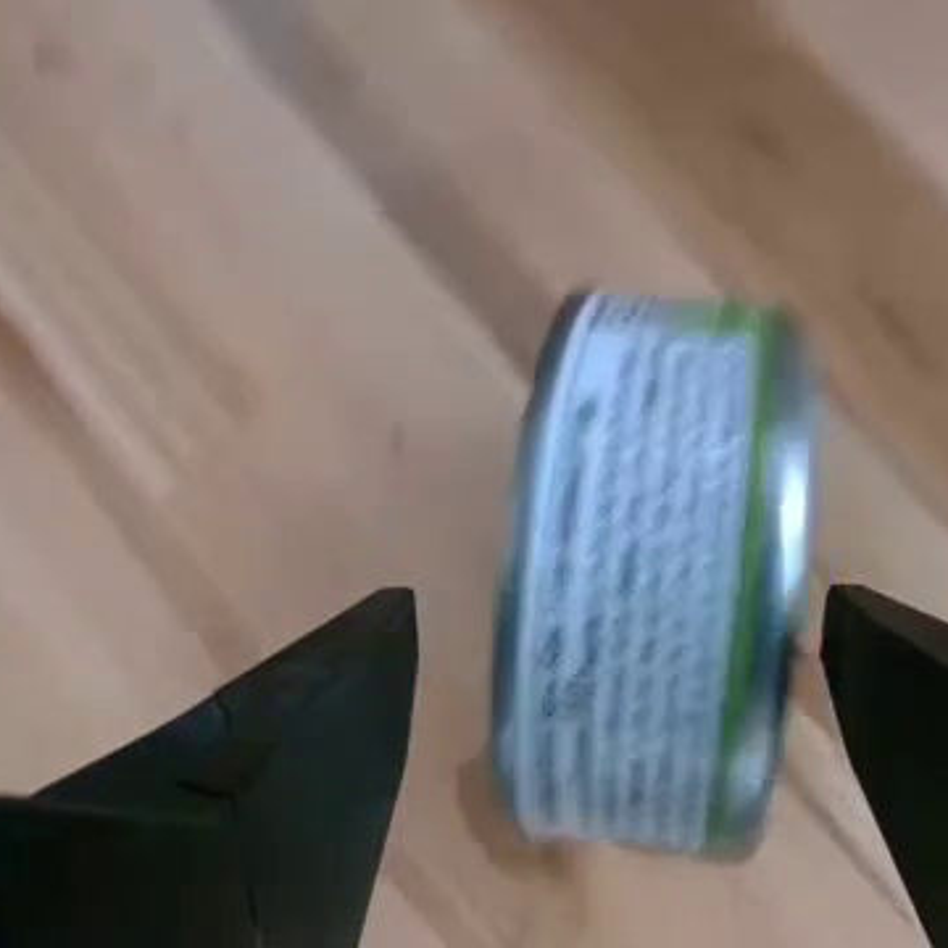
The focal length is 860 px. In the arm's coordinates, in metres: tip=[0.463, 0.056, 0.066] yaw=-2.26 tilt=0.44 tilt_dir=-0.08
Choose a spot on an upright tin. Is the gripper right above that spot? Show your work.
Upright tin: pixel (654, 612)
Spot straight below the gripper: (634, 620)
Gap right in the image ≈ 0.005 m
Gap up in the image ≈ 0.004 m
Image right, in the arm's axes = (cos(yaw), sin(yaw)) = (cos(-2.26), sin(-2.26)) = (-0.636, -0.772)
Image up, in the arm's axes = (-sin(yaw), cos(yaw)) = (0.772, -0.636)
Move = gap right · image right + gap up · image up = 0.005 · (-0.636, -0.772) + 0.004 · (0.772, -0.636) = (0.000, -0.006) m
Target = tip + move = (0.463, 0.056) + (0.000, -0.006) = (0.463, 0.050) m
Length of the move = √(0.000² + (-0.006)²) = 0.006 m
Lined up (within 0.02 m)? 0.006 < 0.02, so yes
